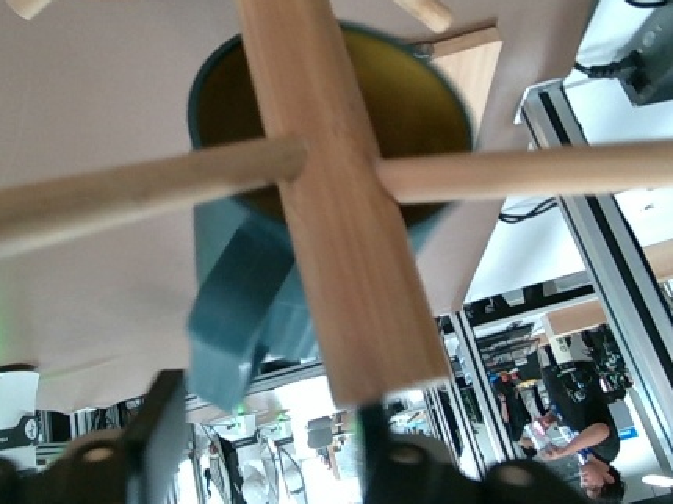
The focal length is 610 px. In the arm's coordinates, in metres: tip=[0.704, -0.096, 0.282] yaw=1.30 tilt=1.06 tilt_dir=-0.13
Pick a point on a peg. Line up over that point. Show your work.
Peg: at (64, 207)
Spot straight below the gripper: (247, 341)
Error right in the image ≈ -0.018 m
Error up in the image ≈ 0.092 m
Image right, in the arm's axes = (cos(yaw), sin(yaw)) = (cos(1.30), sin(1.30)) = (0.267, 0.964)
Image up, in the arm's axes = (-sin(yaw), cos(yaw)) = (-0.964, 0.267)
Move = error right × image right + error up × image up = -0.018 × (0.267, 0.964) + 0.092 × (-0.964, 0.267) = (-0.093, 0.007) m
Goal = tip + move = (0.704, -0.096) + (-0.093, 0.007) = (0.611, -0.089) m
Distance to move = √((-0.093)² + 0.007²) = 0.093 m
Lined up before the move (within 0.02 m)? 0.093 ≥ 0.02, so no
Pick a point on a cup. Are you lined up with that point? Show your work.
Cup: at (227, 105)
Spot straight below the gripper: (247, 341)
Error right in the image ≈ 0.010 m (as if seen from straight overhead; perspective puts the point's pixel left of the landing spot)
Error up in the image ≈ 0.030 m
Image right, in the arm's axes = (cos(yaw), sin(yaw)) = (cos(1.30), sin(1.30)) = (0.267, 0.964)
Image up, in the arm's axes = (-sin(yaw), cos(yaw)) = (-0.964, 0.267)
Move = error right × image right + error up × image up = 0.010 × (0.267, 0.964) + 0.030 × (-0.964, 0.267) = (-0.026, 0.018) m
Goal = tip + move = (0.704, -0.096) + (-0.026, 0.018) = (0.678, -0.078) m
Distance to move = √((-0.026)² + 0.018²) = 0.032 m
Lined up (within 0.02 m)? 0.032 ≥ 0.02, so no
